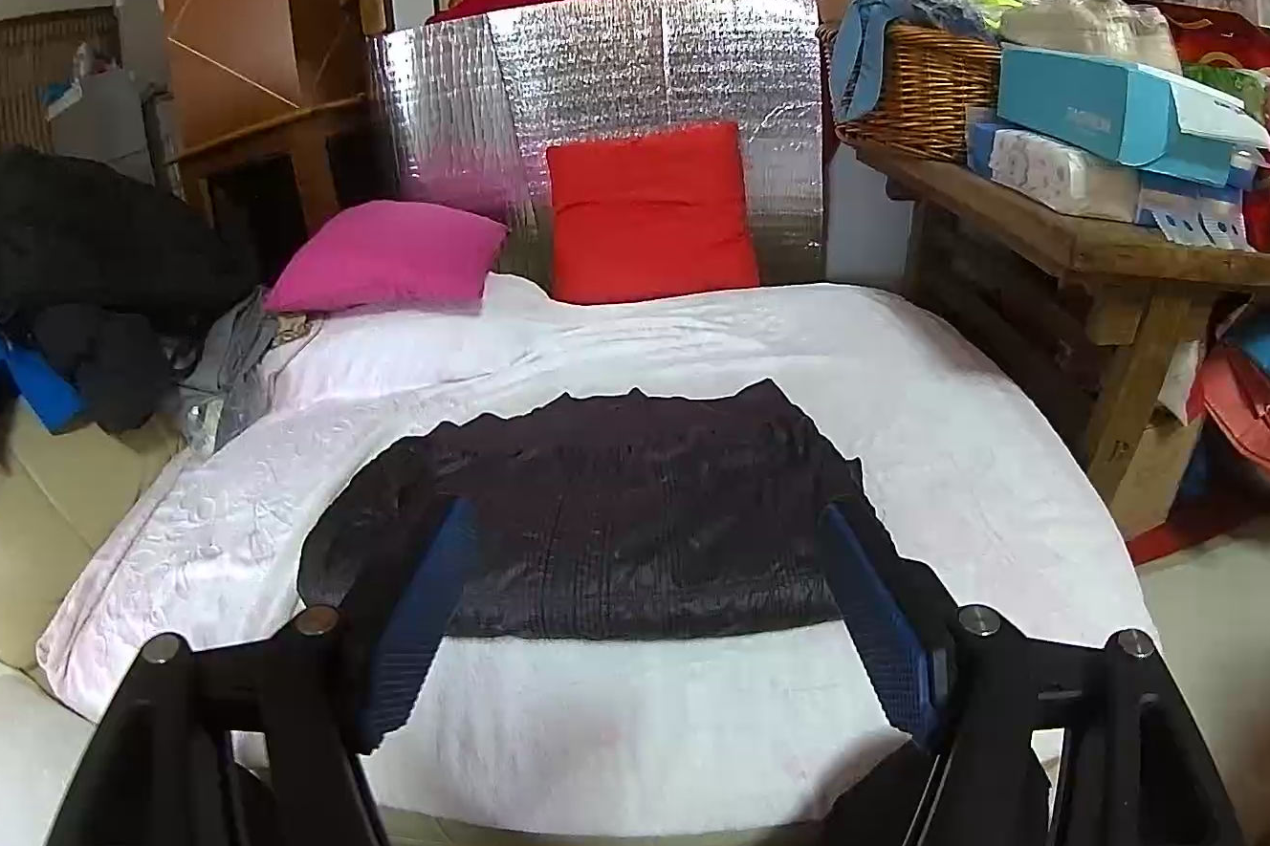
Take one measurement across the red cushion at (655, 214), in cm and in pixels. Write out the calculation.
Physical size: about 40.3 cm
Endpoints: (553, 227), (746, 203)
Apparent size = sqrt((746 - 553)^2 + (227 - 203)^2) = 194 px
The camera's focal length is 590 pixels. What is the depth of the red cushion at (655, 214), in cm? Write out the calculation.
Depth = focal length * physical size / apparent size = 590 * 40.3 / 194 = 122.6 cm
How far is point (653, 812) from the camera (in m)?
0.327
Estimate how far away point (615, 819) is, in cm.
32.5
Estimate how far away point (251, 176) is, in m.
1.073
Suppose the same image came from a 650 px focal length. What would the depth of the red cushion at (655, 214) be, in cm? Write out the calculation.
Depth = focal length * physical size / apparent size = 650 * 40.3 / 194 = 135.0 cm
